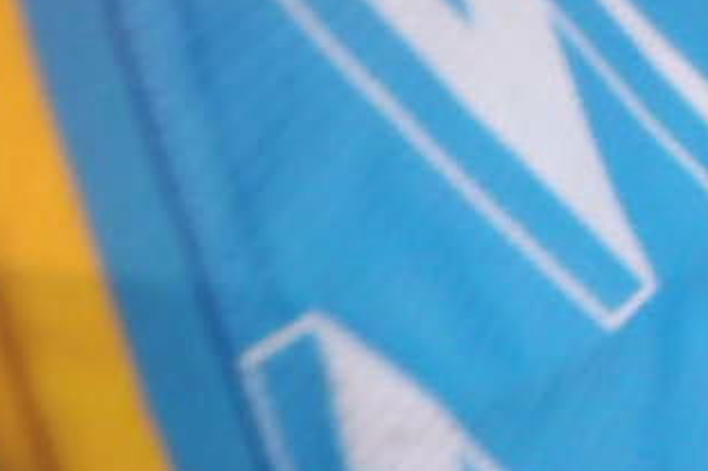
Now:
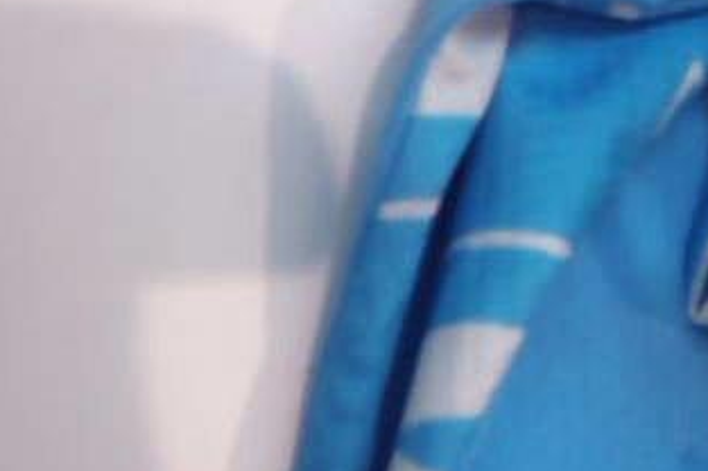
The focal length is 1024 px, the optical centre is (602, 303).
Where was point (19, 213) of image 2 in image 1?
out of view
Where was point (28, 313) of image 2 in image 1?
out of view
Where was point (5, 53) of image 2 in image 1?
out of view
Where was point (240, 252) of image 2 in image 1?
out of view
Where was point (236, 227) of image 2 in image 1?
out of view
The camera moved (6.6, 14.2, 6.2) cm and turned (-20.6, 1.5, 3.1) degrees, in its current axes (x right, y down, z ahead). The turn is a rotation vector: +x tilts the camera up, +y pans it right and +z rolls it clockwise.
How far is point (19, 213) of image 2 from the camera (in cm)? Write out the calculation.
Match in image 1: out of view, so can't triangulate
Estimated depth ≈ 10.0 cm
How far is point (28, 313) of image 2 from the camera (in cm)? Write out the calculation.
Match in image 1: out of view, so can't triangulate
Estimated depth ≈ 10.1 cm
